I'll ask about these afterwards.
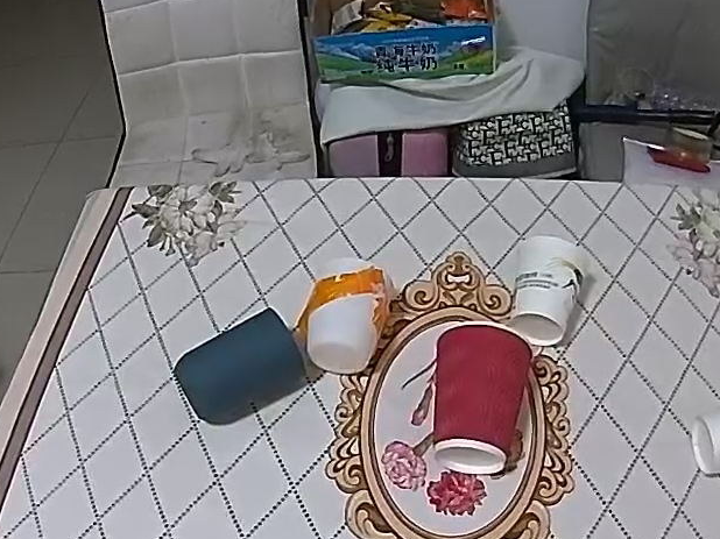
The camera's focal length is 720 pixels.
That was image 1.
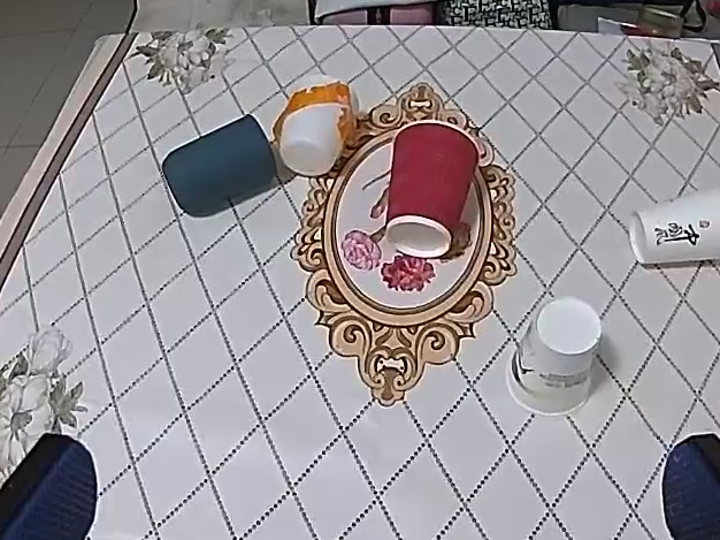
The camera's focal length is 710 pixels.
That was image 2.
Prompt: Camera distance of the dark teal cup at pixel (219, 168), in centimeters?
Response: 70.5

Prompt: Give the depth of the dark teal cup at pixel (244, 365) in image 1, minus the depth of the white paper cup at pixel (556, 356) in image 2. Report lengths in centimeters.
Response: 11.2

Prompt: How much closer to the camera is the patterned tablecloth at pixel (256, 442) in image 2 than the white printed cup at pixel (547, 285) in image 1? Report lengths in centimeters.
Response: 9.7

